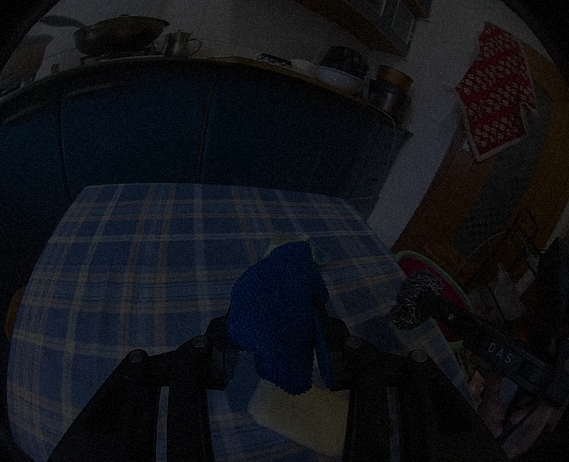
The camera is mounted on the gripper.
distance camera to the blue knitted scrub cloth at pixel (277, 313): 9 cm
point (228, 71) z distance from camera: 40 cm
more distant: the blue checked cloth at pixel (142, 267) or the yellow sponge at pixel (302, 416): The blue checked cloth
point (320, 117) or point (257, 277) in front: Point (257, 277)
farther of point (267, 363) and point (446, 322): Point (446, 322)
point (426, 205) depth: 106 cm
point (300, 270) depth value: 11 cm
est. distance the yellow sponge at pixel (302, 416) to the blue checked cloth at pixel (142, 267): 22 cm
